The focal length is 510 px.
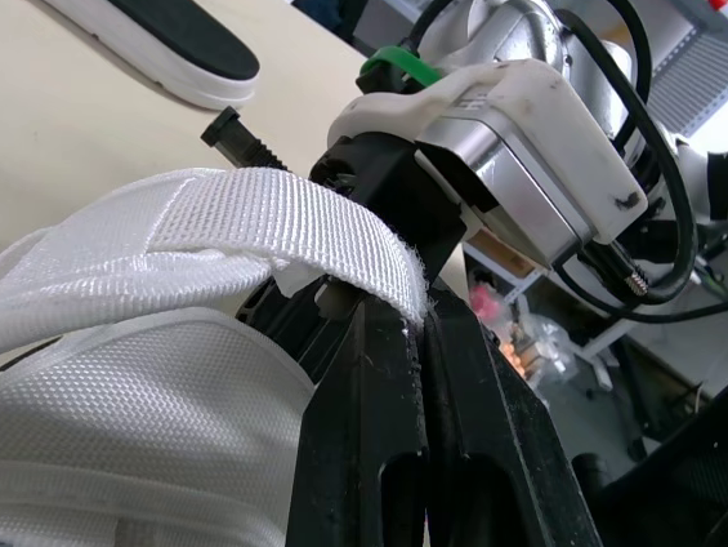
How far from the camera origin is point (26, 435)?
0.09 m

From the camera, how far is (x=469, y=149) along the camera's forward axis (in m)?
0.10

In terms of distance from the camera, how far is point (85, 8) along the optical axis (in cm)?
27.4

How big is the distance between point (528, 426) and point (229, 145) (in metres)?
0.12

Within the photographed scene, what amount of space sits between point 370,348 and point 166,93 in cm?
27.8

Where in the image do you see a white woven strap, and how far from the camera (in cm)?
[271,219], 7.8 cm

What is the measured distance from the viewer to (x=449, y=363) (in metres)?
0.07

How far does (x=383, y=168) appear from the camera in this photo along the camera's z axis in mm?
140

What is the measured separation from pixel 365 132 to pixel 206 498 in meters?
0.11

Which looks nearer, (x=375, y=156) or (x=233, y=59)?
(x=375, y=156)

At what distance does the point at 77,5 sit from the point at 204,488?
29.0 centimetres

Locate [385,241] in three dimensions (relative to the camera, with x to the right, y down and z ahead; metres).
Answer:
(0.004, -0.006, 0.094)

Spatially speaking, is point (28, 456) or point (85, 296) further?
point (28, 456)

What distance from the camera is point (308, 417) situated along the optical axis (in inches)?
2.50

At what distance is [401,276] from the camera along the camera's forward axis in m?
0.09

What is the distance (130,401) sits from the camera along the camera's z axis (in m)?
0.09

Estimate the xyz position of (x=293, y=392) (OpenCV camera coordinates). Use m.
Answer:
(-0.015, 0.026, 0.110)
